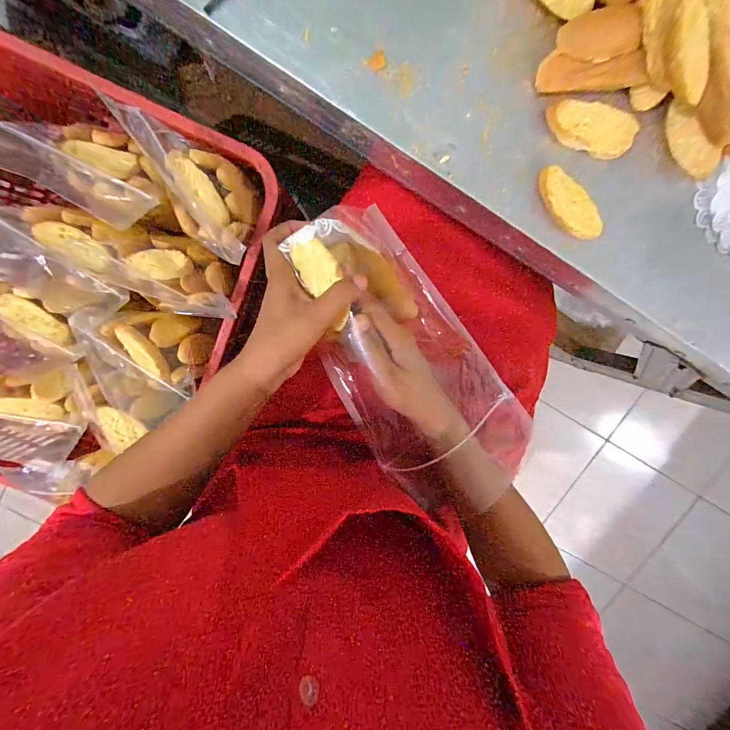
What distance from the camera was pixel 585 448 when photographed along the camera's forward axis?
4.000ft

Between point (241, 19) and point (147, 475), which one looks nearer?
point (147, 475)

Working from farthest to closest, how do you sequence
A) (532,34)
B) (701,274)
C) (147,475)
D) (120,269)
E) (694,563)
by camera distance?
(694,563) > (120,269) > (701,274) > (532,34) > (147,475)

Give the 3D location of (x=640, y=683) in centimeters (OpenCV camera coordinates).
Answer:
(113.7, 131.5, 143.8)

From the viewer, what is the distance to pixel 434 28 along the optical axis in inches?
12.90

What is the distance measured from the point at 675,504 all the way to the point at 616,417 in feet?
1.047

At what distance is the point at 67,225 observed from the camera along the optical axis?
1.441ft

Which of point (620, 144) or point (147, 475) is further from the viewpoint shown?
point (620, 144)

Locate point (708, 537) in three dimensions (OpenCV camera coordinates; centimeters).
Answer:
(118.9, 59.7, 120.8)

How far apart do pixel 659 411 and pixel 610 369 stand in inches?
30.70

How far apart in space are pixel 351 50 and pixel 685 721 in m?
2.299

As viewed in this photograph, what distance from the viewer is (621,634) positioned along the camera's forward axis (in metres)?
1.459

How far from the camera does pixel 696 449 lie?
4.086 feet

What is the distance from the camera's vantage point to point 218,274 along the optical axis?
468 mm

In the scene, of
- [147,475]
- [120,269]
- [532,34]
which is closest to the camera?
[147,475]

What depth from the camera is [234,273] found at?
18.95 inches

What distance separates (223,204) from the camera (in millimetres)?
441

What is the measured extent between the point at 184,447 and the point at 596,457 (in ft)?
4.361

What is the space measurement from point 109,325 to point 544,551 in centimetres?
58.2

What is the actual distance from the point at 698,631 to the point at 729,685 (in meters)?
0.224

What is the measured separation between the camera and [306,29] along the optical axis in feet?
1.090

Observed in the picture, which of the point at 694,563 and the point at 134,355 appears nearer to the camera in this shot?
the point at 134,355

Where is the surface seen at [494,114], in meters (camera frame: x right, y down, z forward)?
(0.128, -0.247, 0.344)
